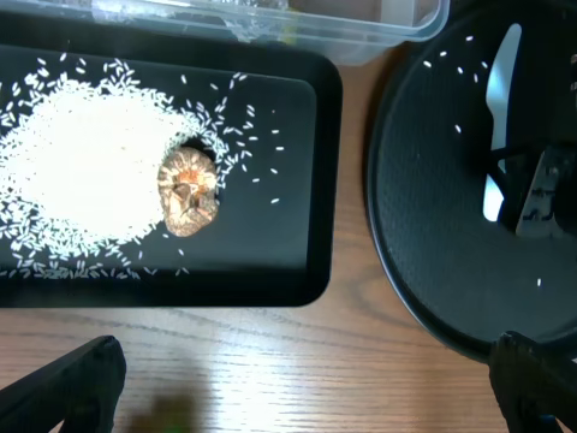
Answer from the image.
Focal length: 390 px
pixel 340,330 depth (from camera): 0.343 m
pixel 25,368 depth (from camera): 0.303 m
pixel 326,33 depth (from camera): 0.234 m
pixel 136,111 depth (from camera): 0.297 m
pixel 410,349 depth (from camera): 0.356 m
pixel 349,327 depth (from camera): 0.344 m
